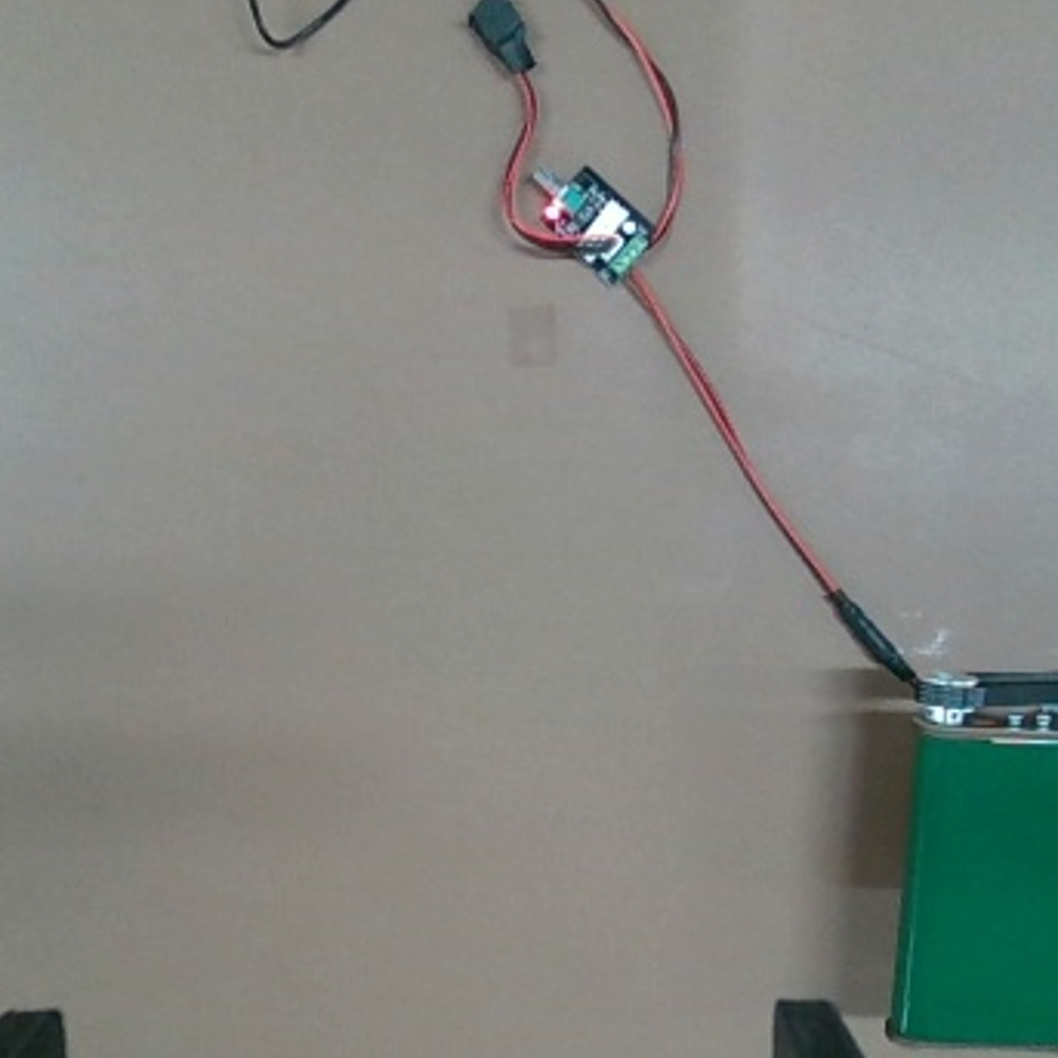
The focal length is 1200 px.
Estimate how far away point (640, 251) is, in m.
0.58
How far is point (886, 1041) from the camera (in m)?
0.64
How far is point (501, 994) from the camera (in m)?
0.64
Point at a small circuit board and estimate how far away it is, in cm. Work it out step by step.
Location: (587, 211)
Edges: (559, 186), (634, 260)
Apparent size = √((634 − 559)² + (260 − 186)²) = 105 px
Physical size ≈ 5.1 cm
Distance = focal length × physical size / apparent size = 1200 × 5.1 / 105 = 58.3 cm
